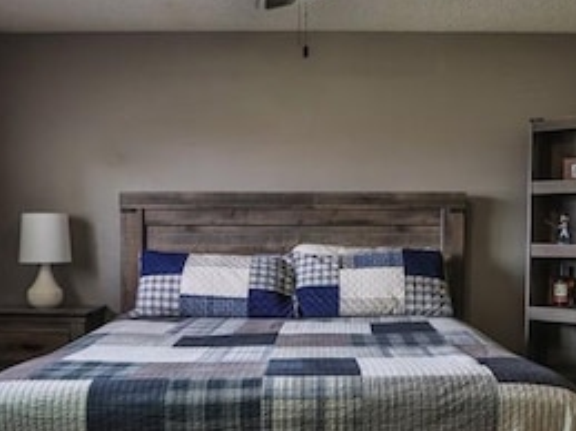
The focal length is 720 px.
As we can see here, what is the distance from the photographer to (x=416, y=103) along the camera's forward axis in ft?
13.4

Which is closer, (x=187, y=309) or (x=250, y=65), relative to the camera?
(x=187, y=309)

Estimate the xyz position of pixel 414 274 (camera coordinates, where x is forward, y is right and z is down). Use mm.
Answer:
(3565, 636, 296)

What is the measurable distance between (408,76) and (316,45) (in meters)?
0.55

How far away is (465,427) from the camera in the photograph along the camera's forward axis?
1.89m

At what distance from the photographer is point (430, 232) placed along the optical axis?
3.99 metres

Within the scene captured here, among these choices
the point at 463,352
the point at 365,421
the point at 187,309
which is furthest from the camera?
the point at 187,309

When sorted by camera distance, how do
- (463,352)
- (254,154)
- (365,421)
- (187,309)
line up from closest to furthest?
1. (365,421)
2. (463,352)
3. (187,309)
4. (254,154)

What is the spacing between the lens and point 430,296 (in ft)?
11.5

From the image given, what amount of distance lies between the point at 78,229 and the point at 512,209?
2.48m

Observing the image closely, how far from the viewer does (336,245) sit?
3974 millimetres

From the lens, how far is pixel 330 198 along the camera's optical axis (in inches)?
158

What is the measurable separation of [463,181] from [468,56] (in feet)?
2.33

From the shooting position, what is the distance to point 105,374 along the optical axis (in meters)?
2.05

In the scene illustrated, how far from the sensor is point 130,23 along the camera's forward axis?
3949 millimetres

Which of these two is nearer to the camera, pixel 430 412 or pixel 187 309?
pixel 430 412

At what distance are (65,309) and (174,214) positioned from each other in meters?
0.78

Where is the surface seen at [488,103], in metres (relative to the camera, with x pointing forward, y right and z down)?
(4.09, 1.14, -0.64)

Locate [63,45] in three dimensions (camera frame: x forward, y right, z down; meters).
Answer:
(4.16, -1.28, -0.97)

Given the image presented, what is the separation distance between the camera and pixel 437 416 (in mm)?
1896

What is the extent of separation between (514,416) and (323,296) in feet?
5.40

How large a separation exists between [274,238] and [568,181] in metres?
1.60

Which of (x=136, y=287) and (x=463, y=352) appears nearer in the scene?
(x=463, y=352)
